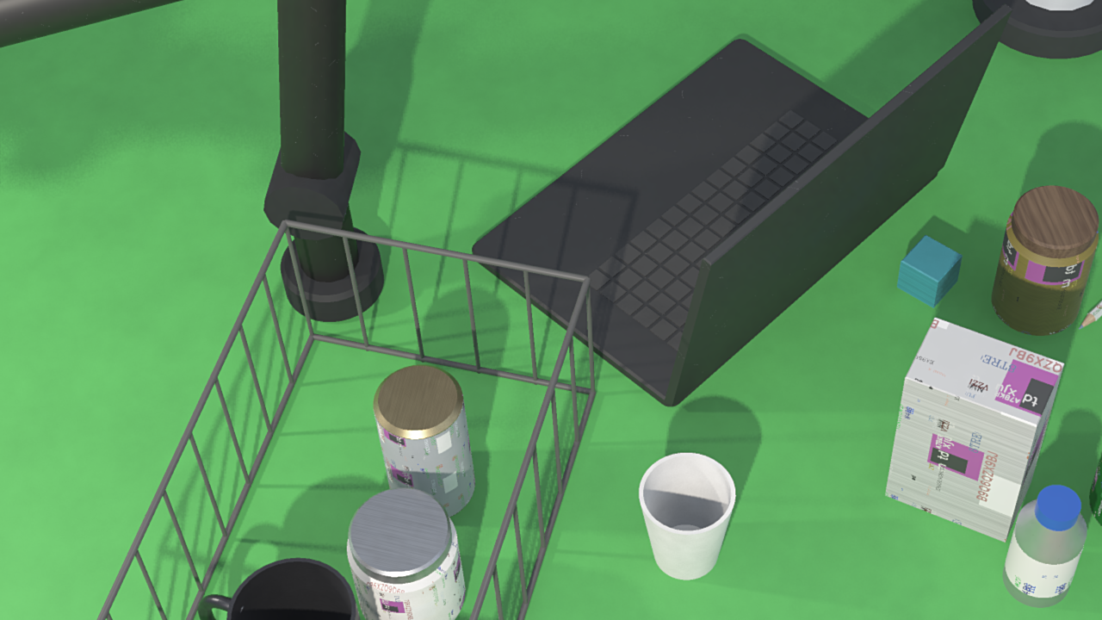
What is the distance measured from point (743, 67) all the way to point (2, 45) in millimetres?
670

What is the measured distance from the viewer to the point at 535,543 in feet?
4.84

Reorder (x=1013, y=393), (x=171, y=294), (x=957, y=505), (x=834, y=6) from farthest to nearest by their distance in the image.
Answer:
(x=834, y=6) → (x=171, y=294) → (x=957, y=505) → (x=1013, y=393)

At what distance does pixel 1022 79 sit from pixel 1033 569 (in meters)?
0.54

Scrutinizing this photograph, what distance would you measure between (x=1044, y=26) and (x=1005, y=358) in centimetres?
48.4

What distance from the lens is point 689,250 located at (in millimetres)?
1627

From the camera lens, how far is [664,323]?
62.26 inches

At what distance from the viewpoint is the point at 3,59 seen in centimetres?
182.2

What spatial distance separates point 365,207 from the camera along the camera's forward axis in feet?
5.54

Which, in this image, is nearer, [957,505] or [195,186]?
[957,505]

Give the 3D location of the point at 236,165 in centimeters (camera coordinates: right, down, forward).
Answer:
(-28.0, -12.8, 172.7)

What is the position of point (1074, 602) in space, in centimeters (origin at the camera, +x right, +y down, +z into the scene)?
(38.5, 21.5, 142.4)

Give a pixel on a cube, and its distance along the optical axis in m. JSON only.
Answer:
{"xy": [929, 271], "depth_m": 1.573}

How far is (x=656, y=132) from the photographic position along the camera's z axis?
1.71 metres

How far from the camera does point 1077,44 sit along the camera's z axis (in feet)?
5.71

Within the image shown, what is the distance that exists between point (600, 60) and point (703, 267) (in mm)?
471

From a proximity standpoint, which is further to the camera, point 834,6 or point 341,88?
point 834,6

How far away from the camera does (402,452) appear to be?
1.42 metres
